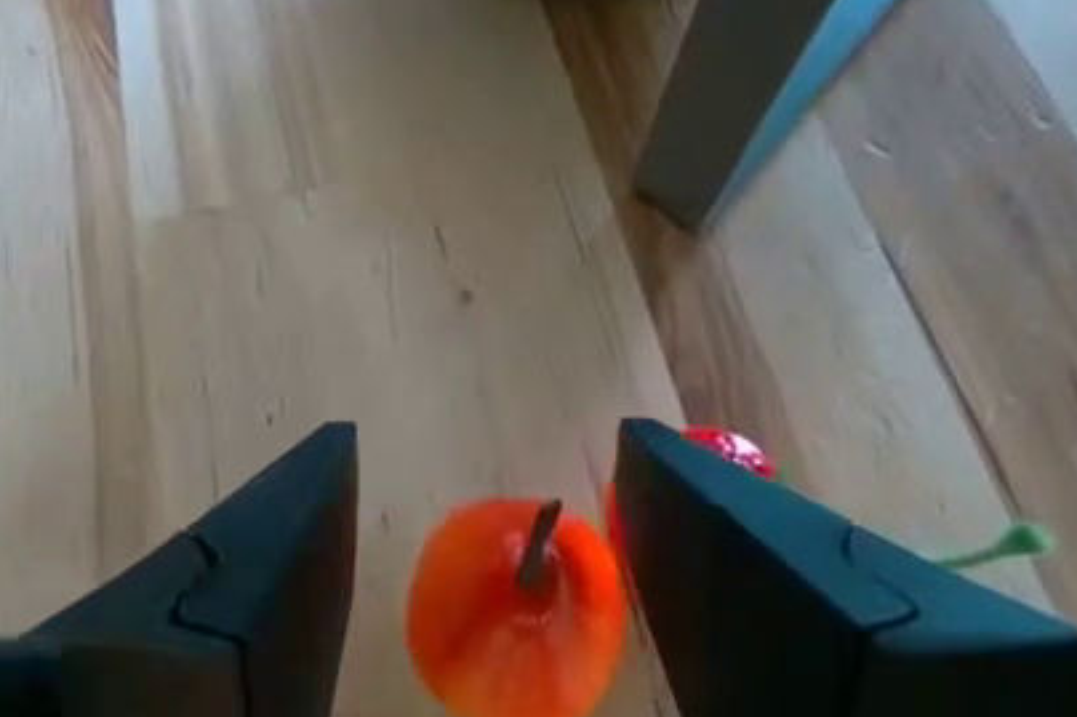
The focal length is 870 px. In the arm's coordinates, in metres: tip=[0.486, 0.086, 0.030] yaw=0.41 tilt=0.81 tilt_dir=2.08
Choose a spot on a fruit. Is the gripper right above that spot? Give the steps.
Fruit: pixel (518, 606)
Spot straight below the gripper: (508, 503)
Offset right in the image ≈ 0.001 m
Offset up in the image ≈ -0.018 m
Image right, in the arm's axes = (cos(yaw), sin(yaw)) = (cos(0.41), sin(0.41)) = (0.917, 0.399)
Image up, in the arm's axes = (-sin(yaw), cos(yaw)) = (-0.399, 0.917)
Move = offset right · image right + offset up · image up = 0.001 · (0.917, 0.399) + (-0.018) · (-0.399, 0.917) = (0.008, -0.016) m
New position = tip + move = (0.486, 0.086) + (0.008, -0.016) = (0.494, 0.070) m
Length of the move = √(0.008² + (-0.016)²) = 0.018 m
Lined up (within 0.02 m)? 0.018 < 0.02, so yes
